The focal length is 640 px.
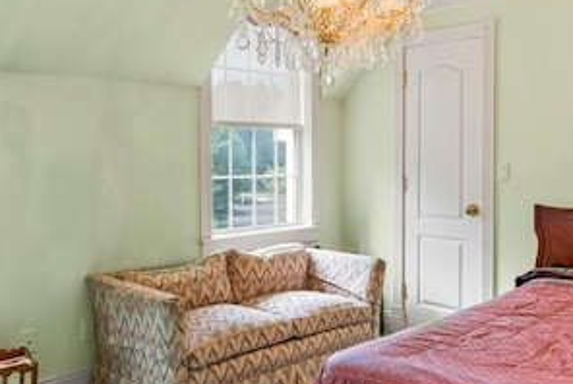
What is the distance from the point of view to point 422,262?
4657 mm

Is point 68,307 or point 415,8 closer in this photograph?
point 415,8

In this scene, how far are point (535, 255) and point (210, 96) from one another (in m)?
2.33

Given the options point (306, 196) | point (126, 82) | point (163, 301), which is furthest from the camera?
point (306, 196)

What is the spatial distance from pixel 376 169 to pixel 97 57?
2.30 metres

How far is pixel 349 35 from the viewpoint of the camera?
2352 millimetres

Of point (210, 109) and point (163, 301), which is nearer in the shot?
point (163, 301)

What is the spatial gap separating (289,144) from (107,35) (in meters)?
1.81

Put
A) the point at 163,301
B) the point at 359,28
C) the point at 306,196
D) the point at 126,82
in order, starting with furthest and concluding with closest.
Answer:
the point at 306,196 > the point at 126,82 > the point at 163,301 > the point at 359,28

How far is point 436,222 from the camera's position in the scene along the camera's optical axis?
178 inches

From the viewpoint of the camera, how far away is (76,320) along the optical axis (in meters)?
3.68

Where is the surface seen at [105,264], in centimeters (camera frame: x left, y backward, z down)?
(105, -379, 41)

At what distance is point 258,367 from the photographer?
3.46m

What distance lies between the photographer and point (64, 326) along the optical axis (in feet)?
11.9

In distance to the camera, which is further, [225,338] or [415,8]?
[225,338]

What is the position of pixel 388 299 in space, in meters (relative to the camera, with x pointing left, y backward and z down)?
(-0.77, -4.86, 0.80)

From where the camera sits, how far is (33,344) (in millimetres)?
3502

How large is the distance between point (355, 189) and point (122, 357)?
2.33 meters

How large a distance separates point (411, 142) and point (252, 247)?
4.50 ft

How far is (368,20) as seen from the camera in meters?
2.34

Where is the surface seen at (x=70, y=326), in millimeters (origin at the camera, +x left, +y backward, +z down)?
(1195, -3652, 737)

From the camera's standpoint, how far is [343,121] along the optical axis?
203 inches

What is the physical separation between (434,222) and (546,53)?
4.52 feet
